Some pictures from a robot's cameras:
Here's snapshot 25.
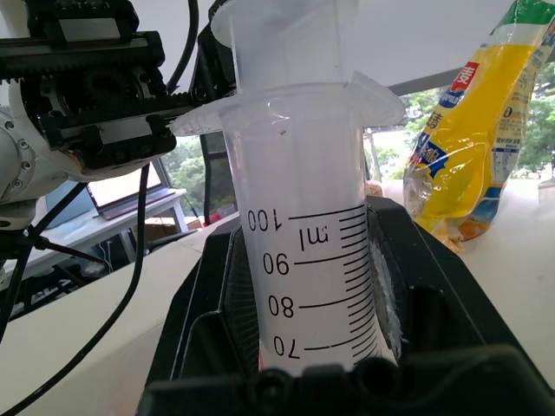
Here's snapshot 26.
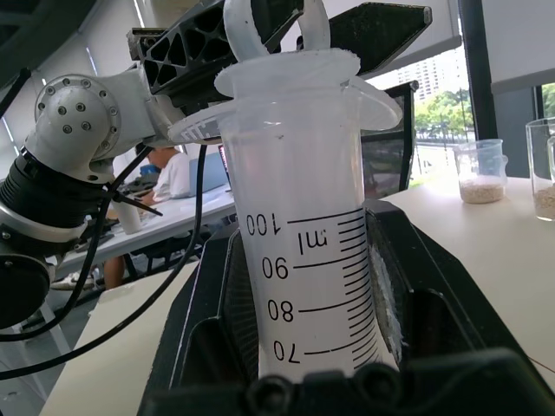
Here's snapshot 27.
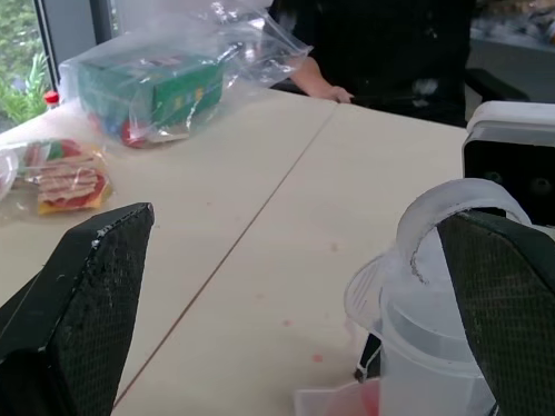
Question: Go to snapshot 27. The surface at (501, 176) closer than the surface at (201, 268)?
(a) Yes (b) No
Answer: (a) Yes

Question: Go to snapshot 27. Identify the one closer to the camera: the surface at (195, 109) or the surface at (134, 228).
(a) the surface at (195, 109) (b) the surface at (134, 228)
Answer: (b) the surface at (134, 228)

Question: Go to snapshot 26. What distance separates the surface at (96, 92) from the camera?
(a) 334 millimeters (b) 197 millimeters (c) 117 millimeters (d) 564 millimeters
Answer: (b) 197 millimeters

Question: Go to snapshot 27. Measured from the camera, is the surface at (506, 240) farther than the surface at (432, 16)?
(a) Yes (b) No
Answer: (b) No

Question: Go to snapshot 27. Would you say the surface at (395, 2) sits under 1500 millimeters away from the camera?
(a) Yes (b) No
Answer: (a) Yes

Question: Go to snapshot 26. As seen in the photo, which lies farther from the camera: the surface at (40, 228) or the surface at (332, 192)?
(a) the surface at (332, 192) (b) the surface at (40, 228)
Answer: (b) the surface at (40, 228)

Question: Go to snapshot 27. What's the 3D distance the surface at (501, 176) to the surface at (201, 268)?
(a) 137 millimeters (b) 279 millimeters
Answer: (b) 279 millimeters

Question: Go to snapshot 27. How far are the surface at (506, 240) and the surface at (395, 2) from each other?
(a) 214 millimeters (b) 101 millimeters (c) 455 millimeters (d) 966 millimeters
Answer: (d) 966 millimeters

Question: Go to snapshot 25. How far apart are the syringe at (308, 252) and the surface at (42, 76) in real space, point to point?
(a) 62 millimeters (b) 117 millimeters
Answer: (b) 117 millimeters

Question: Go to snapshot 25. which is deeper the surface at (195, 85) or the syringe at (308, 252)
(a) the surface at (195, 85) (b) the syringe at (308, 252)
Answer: (a) the surface at (195, 85)

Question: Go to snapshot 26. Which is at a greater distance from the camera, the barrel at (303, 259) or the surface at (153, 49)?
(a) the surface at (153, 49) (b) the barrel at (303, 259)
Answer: (a) the surface at (153, 49)

